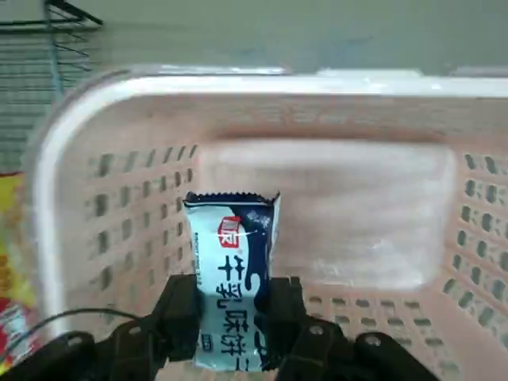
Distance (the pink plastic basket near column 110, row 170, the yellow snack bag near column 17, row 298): 9 inches
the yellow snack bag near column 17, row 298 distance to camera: 12 inches
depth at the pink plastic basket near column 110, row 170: 7 inches
